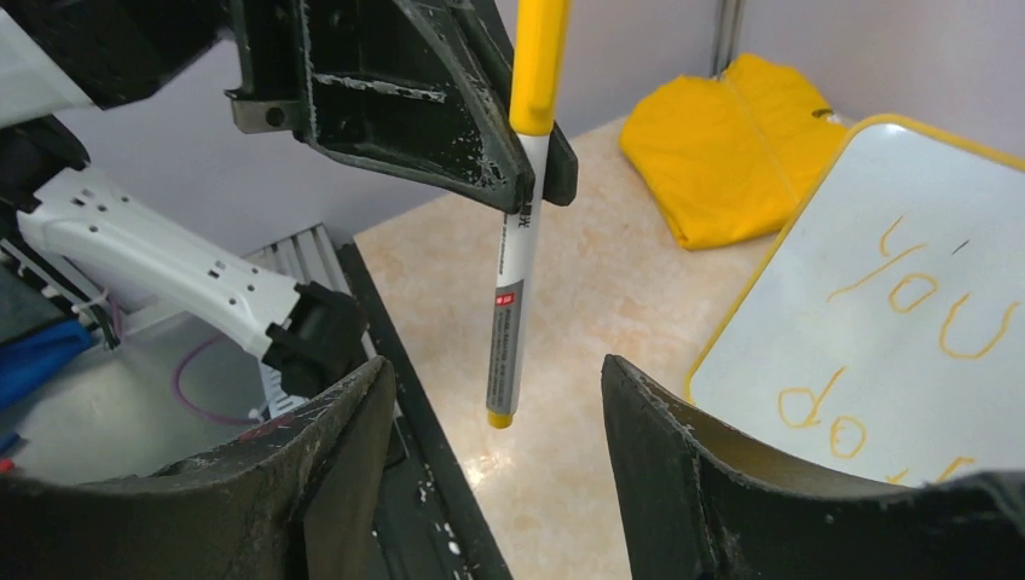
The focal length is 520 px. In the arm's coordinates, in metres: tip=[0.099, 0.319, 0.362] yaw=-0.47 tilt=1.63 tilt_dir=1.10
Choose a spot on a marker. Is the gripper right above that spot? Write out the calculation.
Marker: pixel (521, 247)
Where the gripper would land: (511, 411)
Offset right in the image ≈ 0.010 m
Offset up in the image ≈ 0.020 m
Image right, in the arm's axes = (cos(yaw), sin(yaw)) = (cos(-0.47), sin(-0.47)) = (0.892, -0.453)
Image up, in the arm's axes = (-sin(yaw), cos(yaw)) = (0.453, 0.892)
Move = offset right × image right + offset up × image up = 0.010 × (0.892, -0.453) + 0.020 × (0.453, 0.892) = (0.018, 0.013) m
Target = tip + move = (0.099, 0.319) + (0.018, 0.013) = (0.117, 0.332) m
Length of the move = √(0.018² + 0.013²) = 0.022 m
Lined up (within 0.02 m)? 0.022 ≥ 0.02, so no
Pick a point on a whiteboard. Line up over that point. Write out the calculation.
Whiteboard: pixel (860, 367)
Where the gripper would land: (511, 411)
Offset right in the image ≈ 0.226 m
Offset up in the image ≈ 0.129 m
Image right, in the arm's axes = (cos(yaw), sin(yaw)) = (cos(-0.47), sin(-0.47)) = (0.892, -0.453)
Image up, in the arm's axes = (-sin(yaw), cos(yaw)) = (0.453, 0.892)
Move = offset right × image right + offset up × image up = 0.226 × (0.892, -0.453) + 0.129 × (0.453, 0.892) = (0.260, 0.013) m
Target = tip + move = (0.099, 0.319) + (0.260, 0.013) = (0.359, 0.332) m
Length of the move = √(0.260² + 0.013²) = 0.260 m
Lined up to begin with (within 0.02 m)? 0.260 ≥ 0.02, so no
